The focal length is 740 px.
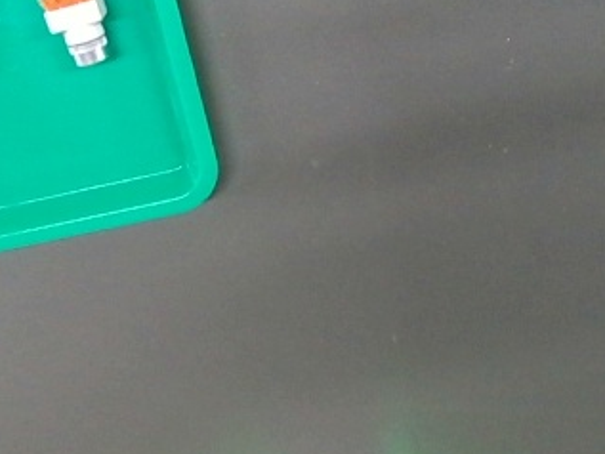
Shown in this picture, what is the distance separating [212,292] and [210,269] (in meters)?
0.023

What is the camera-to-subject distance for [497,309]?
0.662 m

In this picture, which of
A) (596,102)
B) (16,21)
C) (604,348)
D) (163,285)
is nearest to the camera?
(16,21)

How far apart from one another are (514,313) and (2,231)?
438 mm

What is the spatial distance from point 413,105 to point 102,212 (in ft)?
0.818

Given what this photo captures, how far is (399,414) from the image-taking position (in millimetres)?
708

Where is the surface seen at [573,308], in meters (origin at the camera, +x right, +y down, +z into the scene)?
(0.235, 0.071, 0.667)

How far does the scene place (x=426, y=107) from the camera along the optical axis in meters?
0.570

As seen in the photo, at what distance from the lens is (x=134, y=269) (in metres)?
0.612

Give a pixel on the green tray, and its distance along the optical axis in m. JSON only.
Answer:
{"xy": [0, 142], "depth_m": 0.549}

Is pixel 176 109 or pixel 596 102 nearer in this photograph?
pixel 176 109

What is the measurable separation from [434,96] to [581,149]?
128mm

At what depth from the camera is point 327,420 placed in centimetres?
70.5

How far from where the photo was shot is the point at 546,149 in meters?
0.595

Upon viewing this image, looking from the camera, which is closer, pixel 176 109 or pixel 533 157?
pixel 176 109

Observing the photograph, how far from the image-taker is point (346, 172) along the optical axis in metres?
0.589

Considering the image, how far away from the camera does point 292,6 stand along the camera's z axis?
20.73 inches

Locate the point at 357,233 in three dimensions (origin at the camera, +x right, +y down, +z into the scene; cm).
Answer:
(4.4, 0.6, 61.4)
